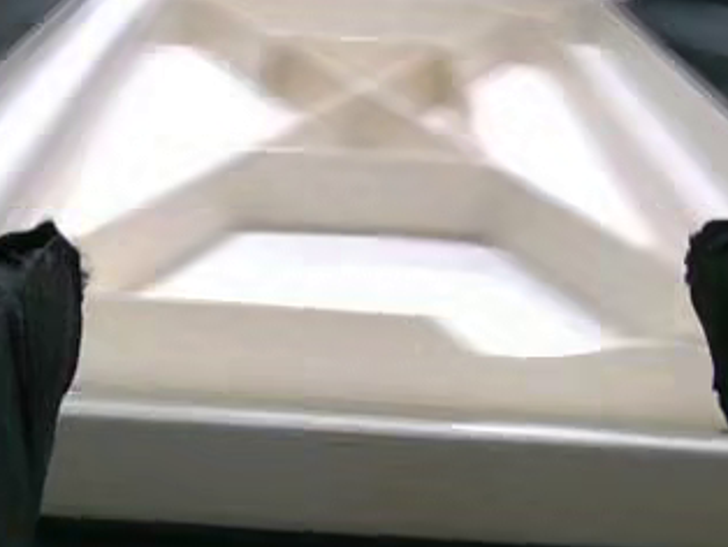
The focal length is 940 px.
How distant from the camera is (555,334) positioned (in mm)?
296

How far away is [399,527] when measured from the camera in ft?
0.72

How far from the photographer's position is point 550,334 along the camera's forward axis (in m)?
0.30

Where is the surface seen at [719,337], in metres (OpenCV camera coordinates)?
(0.037, 0.006, 0.103)

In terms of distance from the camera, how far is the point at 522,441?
0.719 ft

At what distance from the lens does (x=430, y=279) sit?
1.058ft

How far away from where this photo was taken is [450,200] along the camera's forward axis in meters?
0.36

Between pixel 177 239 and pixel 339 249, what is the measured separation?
0.190 ft

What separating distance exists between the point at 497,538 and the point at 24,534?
0.510 ft

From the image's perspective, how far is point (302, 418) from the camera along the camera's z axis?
0.700 ft

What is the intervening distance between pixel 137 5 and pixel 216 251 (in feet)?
0.75

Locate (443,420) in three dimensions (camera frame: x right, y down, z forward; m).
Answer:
(0.018, 0.033, 0.223)

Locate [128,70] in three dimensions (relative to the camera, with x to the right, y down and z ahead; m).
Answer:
(-0.115, -0.098, 0.442)

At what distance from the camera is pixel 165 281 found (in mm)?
304

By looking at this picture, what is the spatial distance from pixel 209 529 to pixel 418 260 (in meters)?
0.14

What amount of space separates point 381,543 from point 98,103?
0.25m

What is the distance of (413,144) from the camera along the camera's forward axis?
393 mm
